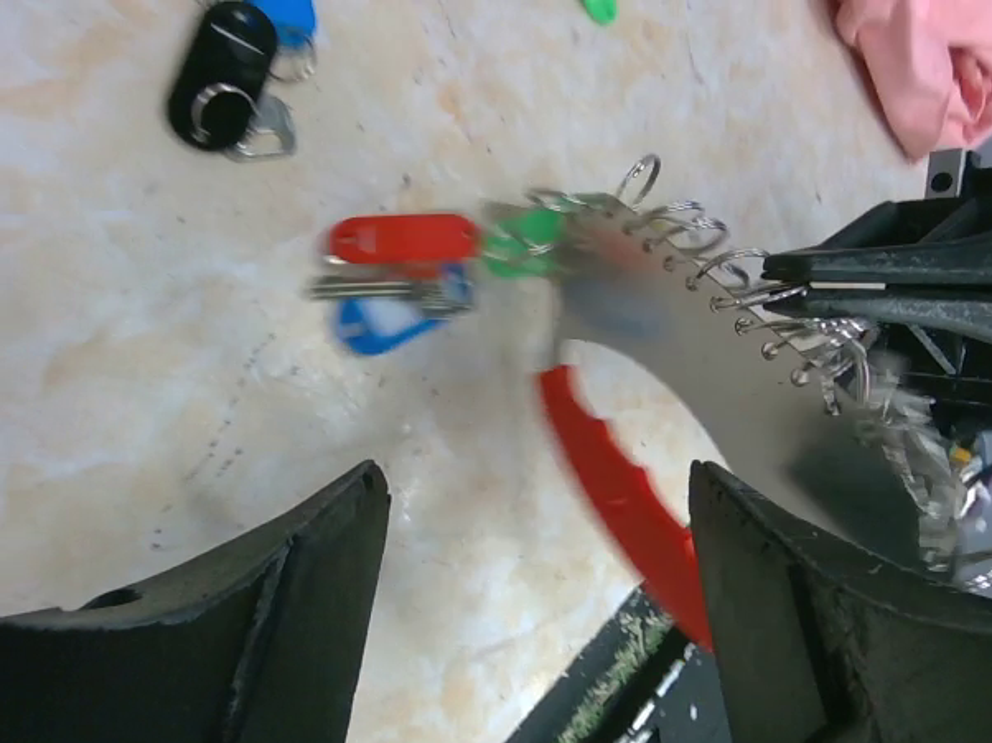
hmm, the red grip at <653, 539>... left of my hand or right?
Answer:
Right.
